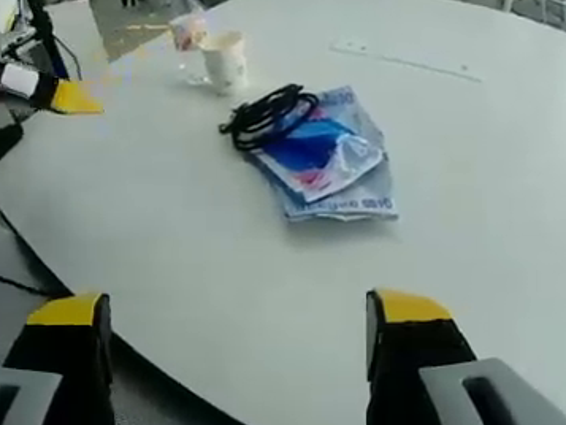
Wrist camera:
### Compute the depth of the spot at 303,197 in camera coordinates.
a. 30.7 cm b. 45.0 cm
a. 30.7 cm

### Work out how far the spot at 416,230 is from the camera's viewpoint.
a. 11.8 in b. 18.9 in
a. 11.8 in

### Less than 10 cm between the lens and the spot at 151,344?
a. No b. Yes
a. No

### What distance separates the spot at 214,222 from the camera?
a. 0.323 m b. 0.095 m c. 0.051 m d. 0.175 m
a. 0.323 m

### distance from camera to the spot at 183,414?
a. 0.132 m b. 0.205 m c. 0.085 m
b. 0.205 m

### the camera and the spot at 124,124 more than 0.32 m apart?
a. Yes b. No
a. Yes

